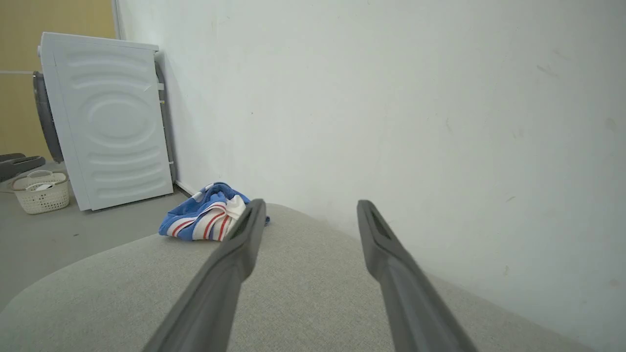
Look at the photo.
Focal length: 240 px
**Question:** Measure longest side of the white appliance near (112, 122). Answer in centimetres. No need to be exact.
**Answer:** My estimate is 91 centimetres.

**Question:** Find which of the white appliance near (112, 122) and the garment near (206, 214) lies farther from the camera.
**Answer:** The white appliance is further.

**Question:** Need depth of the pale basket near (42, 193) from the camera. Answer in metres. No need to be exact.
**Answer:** It's roughly 1.34 metres from the lens.

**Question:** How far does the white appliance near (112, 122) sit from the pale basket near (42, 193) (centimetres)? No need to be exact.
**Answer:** That's roughly 62 centimetres.

